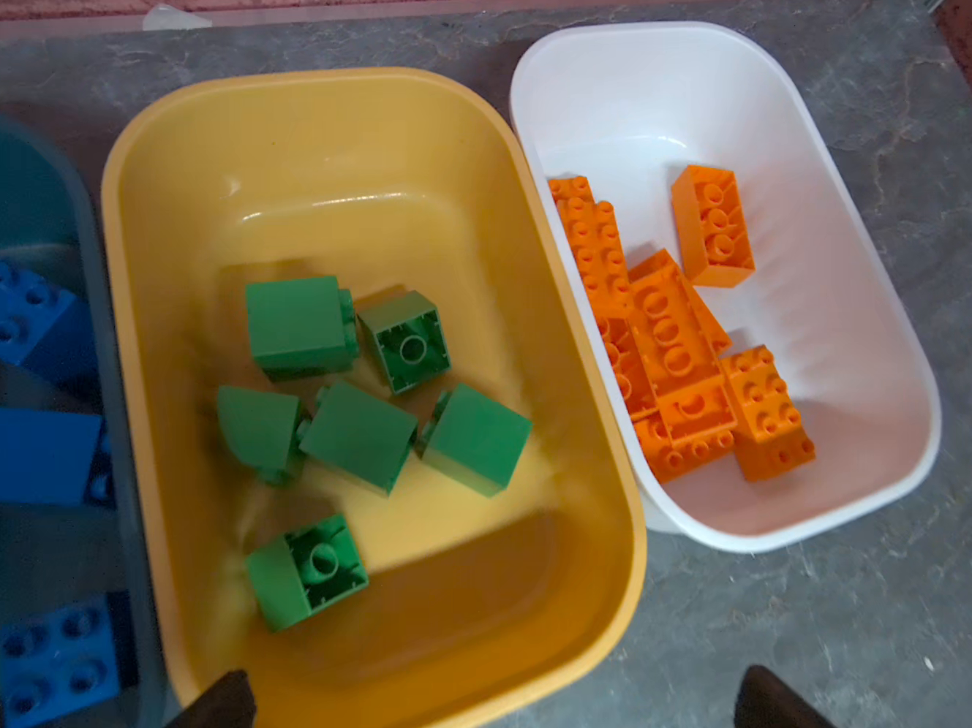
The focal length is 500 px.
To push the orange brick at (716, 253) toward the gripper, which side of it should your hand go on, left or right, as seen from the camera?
right

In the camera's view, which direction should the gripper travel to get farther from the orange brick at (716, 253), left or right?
left

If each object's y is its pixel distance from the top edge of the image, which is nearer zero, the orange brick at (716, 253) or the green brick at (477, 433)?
the orange brick

